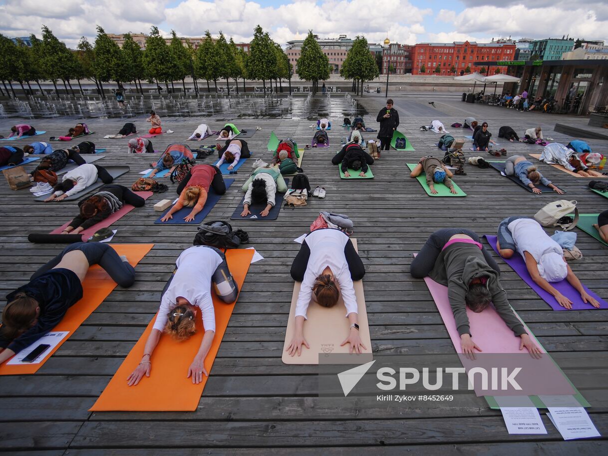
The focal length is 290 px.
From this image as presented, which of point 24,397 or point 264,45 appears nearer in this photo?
point 24,397

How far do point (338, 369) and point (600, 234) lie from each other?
18.2 ft

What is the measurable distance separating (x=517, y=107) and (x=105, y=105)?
30.1 metres

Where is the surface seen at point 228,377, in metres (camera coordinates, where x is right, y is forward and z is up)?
(-0.78, 2.98, -1.53)

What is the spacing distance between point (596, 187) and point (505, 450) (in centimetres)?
777

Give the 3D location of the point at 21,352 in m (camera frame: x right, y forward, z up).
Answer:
(-3.18, 3.17, -1.40)

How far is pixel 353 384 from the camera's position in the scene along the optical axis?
2.93 meters

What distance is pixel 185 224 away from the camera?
231 inches

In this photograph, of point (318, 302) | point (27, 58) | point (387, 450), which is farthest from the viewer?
point (27, 58)

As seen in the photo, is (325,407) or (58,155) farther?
(58,155)

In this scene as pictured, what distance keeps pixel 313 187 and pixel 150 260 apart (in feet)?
14.1

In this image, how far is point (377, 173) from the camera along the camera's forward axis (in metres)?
8.57

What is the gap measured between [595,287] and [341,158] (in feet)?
20.7

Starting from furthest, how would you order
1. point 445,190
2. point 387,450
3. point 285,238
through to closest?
1. point 445,190
2. point 285,238
3. point 387,450

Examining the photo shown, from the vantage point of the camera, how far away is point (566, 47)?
6736 centimetres

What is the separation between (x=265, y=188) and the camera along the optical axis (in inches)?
254

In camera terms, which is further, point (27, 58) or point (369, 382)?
point (27, 58)

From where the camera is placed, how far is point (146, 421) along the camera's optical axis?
8.48 ft

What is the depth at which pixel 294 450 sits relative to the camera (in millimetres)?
2429

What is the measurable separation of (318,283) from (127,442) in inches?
92.1

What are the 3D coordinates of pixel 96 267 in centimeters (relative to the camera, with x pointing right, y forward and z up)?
(-335, 460, -63)

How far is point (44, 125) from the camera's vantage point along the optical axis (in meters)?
15.1

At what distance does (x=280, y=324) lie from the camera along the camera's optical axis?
362 centimetres
